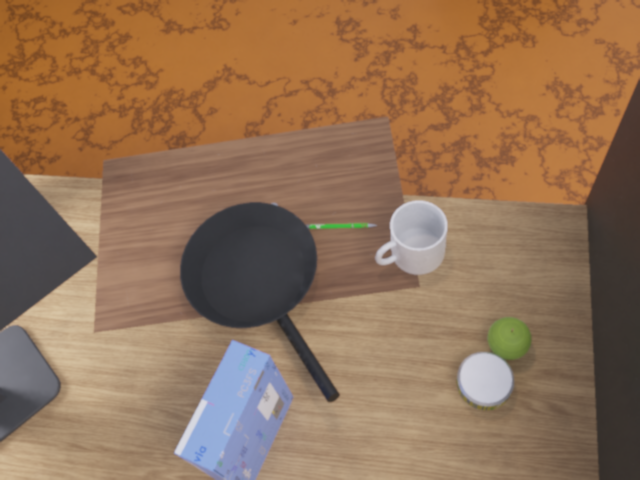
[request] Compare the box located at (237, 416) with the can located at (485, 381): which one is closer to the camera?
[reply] box
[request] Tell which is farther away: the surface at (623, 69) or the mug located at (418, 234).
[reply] surface at (623, 69)
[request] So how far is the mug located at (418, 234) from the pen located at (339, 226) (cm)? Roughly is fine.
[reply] 14
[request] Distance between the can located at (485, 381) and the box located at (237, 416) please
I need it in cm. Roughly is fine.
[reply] 39
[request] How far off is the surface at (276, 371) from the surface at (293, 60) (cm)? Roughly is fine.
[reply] 161
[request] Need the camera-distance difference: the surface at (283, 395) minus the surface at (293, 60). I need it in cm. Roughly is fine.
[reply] -133
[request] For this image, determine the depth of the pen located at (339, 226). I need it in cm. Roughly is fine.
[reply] 124
